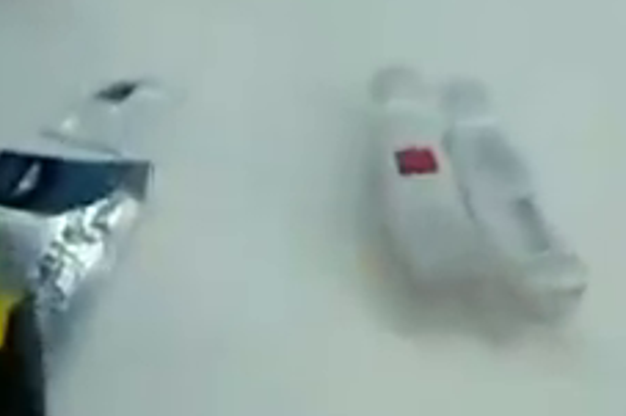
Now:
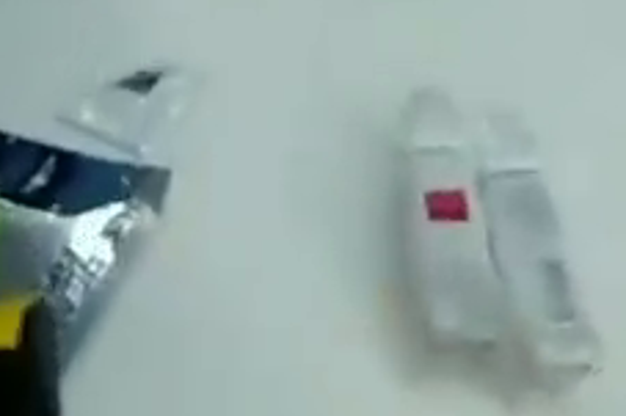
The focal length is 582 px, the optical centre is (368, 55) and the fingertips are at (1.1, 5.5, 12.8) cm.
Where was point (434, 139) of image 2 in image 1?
[402, 108]
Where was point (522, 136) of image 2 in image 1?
[485, 98]
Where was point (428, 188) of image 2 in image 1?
[398, 148]
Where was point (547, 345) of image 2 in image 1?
[531, 276]
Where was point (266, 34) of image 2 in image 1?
[235, 41]
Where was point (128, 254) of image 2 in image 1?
[115, 243]
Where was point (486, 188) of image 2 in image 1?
[454, 144]
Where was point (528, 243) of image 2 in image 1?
[498, 187]
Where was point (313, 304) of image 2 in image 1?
[297, 269]
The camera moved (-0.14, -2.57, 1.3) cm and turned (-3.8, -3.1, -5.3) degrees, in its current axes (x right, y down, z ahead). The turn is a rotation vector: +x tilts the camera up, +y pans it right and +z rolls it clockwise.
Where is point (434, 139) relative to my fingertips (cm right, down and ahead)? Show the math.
Same point in image 1: (402, 108)
Lens distortion: small
Corrected for the turn = (402, 108) rotated by (3.8, 3.1, 5.3) degrees = (430, 74)
Disparity in y = 74 - 139 = -65 px
Pixels from centre = 74 - 55 = 19 px
Depth = (focal length * move down - pixels from centre * move ahead) / disparity = (582 * (-2.57) - 19 * 1.3) / (-65) = (-1495.74 - 24.7) / (-65) = -1520.44 / (-65) = 23.4 cm
Right of the camera = (x - centre x) * depth / focal length = (434 - 368) * 23.4 / 582 = 2.7 cm
Down from the camera = (y - centre y) * depth / focal length = (139 - 55) * 23.4 / 582 = 3.4 cm
From the fingertips = (right, down, depth) - fingertips = (2.7, 3.4, 23.4) - (1.1, 5.5, 12.8) = (1.6, -2.1, 10.6) cm
Is that point where the fingertips would close? no
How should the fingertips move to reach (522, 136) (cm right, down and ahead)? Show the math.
Same point in image 1: (485, 98)
Lens distortion: small
Corrected for the turn = (485, 98) rotated by (3.8, 3.1, 5.3) degrees = (515, 72)
Disparity in y = 72 - 136 = -64 px
Pixels from centre = 72 - 55 = 17 px
Depth = (focal length * move down - pixels from centre * move ahead) / disparity = (582 * (-2.57) - 17 * 1.3) / (-64) = (-1495.74 - 22.1) / (-64) = -1517.84 / (-64) = 23.7 cm
Right of the camera ~ 6.5 cm
Down from the camera ~ 3.4 cm
From the fingertips = (right, down, depth) - fingertips = (6.5, 3.4, 23.7) - (1.1, 5.5, 12.8) = (5.4, -2.1, 10.9) cm
Is that point where the fingertips would close? no
